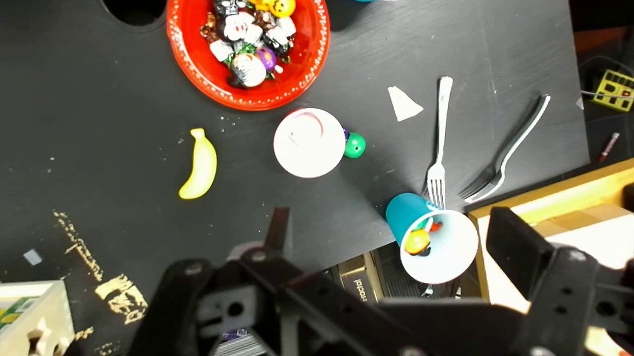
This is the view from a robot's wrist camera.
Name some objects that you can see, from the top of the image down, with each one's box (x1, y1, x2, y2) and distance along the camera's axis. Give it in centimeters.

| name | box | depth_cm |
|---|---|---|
| red bowl | [167, 0, 330, 111] | 39.7 |
| wrapped candy | [254, 11, 275, 30] | 42.2 |
| wrapped candy | [217, 14, 249, 42] | 40.5 |
| wrapped candy | [276, 17, 296, 38] | 43.3 |
| wrapped candy | [244, 24, 264, 44] | 42.0 |
| wrapped candy | [210, 40, 234, 65] | 42.6 |
| wrapped candy | [256, 47, 276, 71] | 41.6 |
| wrapped candy | [228, 53, 267, 88] | 40.5 |
| yellow electronic device | [591, 70, 634, 112] | 134.8 |
| silver fork | [426, 77, 453, 209] | 53.9 |
| white paper scrap | [388, 86, 423, 122] | 50.6 |
| silver fork | [464, 94, 551, 204] | 55.0 |
| yellow toy banana | [179, 128, 217, 199] | 46.6 |
| green toy ball | [344, 132, 366, 158] | 48.3 |
| blue paper cup | [386, 192, 479, 284] | 47.7 |
| yellow ball | [404, 229, 429, 255] | 47.5 |

